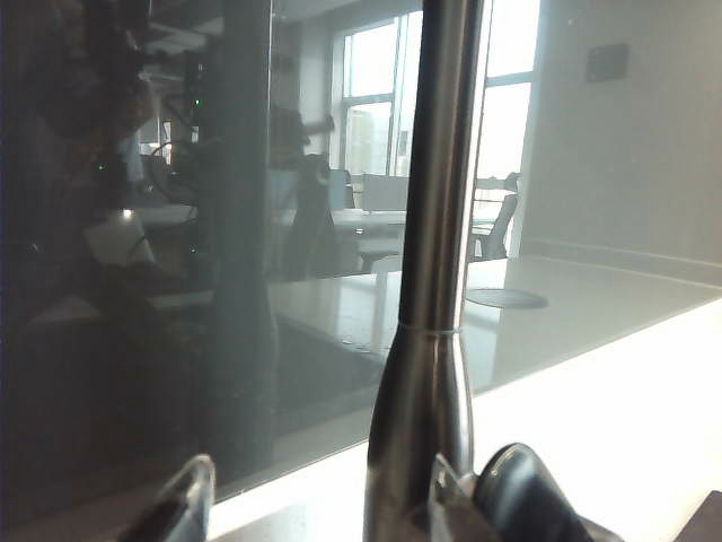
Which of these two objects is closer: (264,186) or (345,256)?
(264,186)

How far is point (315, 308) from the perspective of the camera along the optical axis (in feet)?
0.84

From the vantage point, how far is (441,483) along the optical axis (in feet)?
0.29

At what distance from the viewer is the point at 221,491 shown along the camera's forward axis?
0.23 m

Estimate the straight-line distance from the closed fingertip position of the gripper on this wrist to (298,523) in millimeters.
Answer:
153

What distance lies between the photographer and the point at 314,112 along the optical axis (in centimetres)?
23.6

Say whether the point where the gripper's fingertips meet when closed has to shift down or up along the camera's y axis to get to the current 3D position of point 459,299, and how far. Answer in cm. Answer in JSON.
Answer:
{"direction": "up", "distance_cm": 2.9}

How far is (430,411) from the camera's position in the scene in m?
0.17

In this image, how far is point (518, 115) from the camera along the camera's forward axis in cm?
35.5

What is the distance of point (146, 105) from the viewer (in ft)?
0.61

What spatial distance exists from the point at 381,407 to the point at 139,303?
10.0 centimetres

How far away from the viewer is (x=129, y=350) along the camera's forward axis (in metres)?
0.20

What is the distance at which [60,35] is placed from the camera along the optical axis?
0.540 ft

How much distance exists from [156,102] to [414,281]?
0.12 metres

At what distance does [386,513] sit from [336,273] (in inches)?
4.70

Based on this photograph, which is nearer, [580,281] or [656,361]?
[580,281]

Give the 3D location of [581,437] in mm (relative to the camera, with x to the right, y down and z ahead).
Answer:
(177, 138, 432)

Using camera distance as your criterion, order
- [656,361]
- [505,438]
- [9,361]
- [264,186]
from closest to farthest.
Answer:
[9,361]
[264,186]
[505,438]
[656,361]

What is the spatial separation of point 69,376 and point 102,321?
2.2 centimetres

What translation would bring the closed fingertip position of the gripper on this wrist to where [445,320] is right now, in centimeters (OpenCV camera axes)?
(3.5, -2.2, 8.1)

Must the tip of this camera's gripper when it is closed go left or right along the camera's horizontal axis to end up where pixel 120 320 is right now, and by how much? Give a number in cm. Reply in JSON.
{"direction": "left", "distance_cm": 8.4}

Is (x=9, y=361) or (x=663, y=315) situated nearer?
(x=9, y=361)

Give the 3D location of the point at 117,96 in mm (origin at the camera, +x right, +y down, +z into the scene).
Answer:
(-88, -61, 179)

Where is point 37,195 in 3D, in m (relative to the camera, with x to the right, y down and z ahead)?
(-0.108, -0.025, 0.168)

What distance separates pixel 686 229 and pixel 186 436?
25.68 inches

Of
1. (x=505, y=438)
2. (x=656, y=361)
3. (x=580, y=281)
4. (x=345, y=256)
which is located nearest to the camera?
(x=345, y=256)

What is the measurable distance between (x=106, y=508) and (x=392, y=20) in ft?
0.83
